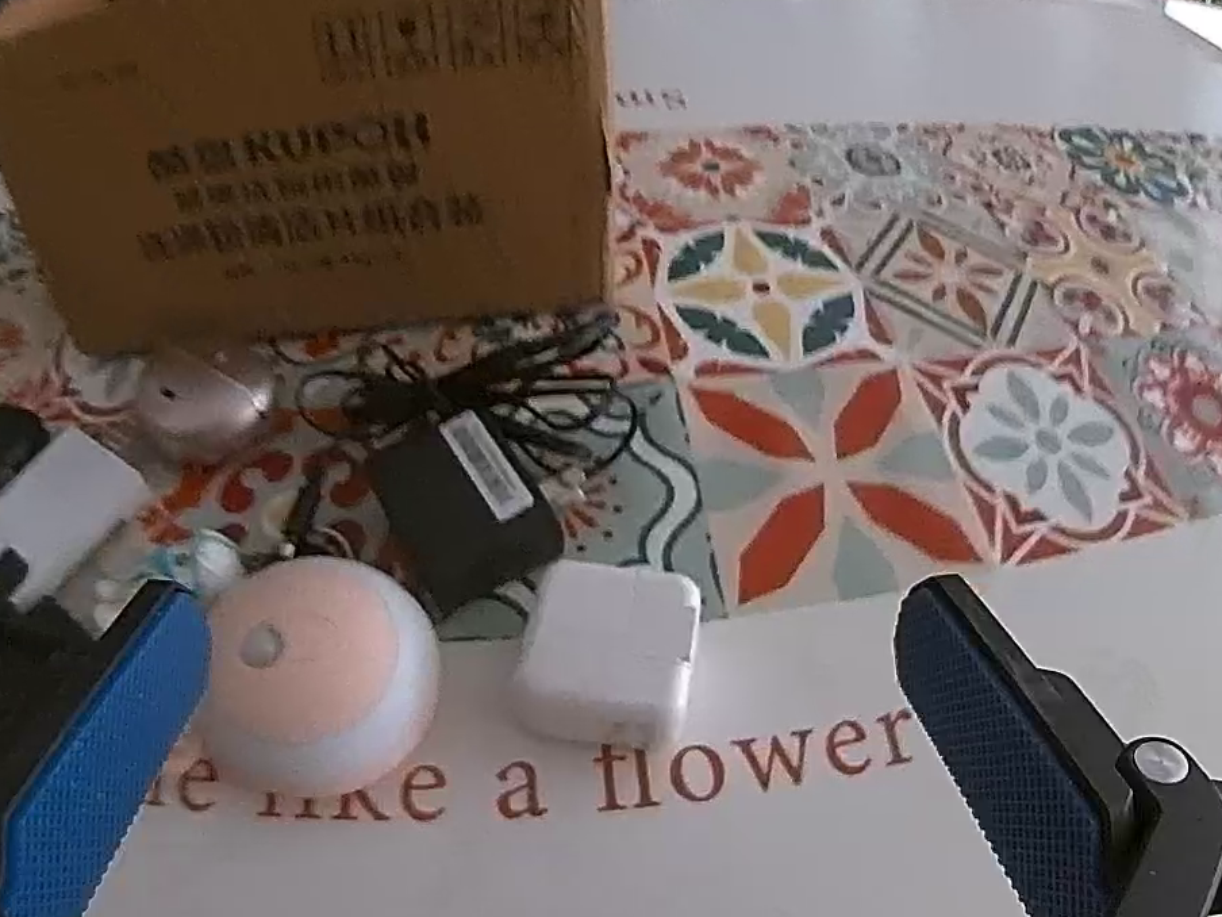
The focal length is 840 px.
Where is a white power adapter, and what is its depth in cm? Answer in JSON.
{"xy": [607, 644], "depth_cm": 20.0}
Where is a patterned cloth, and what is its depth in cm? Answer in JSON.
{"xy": [900, 350], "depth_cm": 31.1}
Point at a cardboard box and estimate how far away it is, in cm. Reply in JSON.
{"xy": [307, 112], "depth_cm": 26.2}
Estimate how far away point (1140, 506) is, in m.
0.244
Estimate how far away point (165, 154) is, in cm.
26.7
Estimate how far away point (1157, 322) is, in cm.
31.4
